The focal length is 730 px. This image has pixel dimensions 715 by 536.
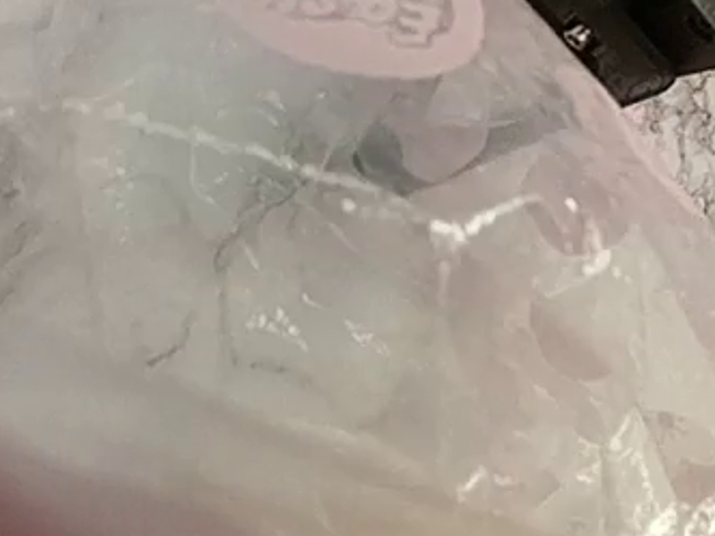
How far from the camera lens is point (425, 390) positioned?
0.664 ft

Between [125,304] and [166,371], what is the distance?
22 mm

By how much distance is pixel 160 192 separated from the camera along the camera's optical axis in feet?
0.692

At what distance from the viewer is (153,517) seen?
6.29 inches

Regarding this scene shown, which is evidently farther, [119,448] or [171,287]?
[171,287]

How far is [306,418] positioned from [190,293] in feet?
0.154

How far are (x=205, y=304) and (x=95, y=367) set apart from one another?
0.036m

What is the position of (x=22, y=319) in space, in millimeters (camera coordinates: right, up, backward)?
(-87, -13, -175)

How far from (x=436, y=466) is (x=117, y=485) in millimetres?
85

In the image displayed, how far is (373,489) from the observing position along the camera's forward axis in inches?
7.25

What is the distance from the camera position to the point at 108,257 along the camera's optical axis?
19.4cm

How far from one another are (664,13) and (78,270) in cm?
16.3

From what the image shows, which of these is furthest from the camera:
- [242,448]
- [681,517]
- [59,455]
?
[681,517]

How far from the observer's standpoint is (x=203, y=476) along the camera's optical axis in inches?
6.72

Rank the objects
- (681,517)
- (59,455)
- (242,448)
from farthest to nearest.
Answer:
1. (681,517)
2. (242,448)
3. (59,455)

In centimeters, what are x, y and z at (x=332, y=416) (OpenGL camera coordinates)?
(-0.7, -4.0, -19.2)

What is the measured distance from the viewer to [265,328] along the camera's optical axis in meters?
0.200

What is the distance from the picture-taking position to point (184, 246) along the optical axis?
0.672 feet

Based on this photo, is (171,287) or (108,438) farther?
(171,287)

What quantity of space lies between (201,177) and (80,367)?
71 millimetres

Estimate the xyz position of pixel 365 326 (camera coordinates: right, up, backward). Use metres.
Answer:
(0.002, -0.017, -0.208)

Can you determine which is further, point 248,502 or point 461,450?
point 461,450

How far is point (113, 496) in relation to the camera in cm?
15.8
